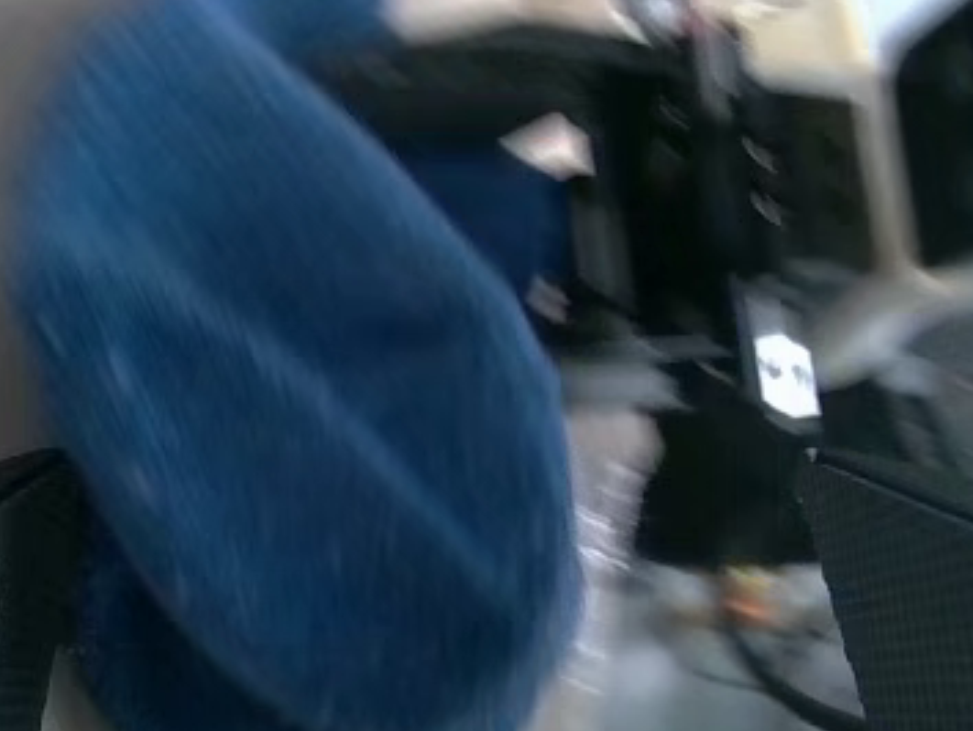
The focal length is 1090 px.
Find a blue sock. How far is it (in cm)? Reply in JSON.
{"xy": [289, 485], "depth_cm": 10.0}
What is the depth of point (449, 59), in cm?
17.3
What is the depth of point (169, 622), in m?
0.102
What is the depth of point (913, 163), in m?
0.173
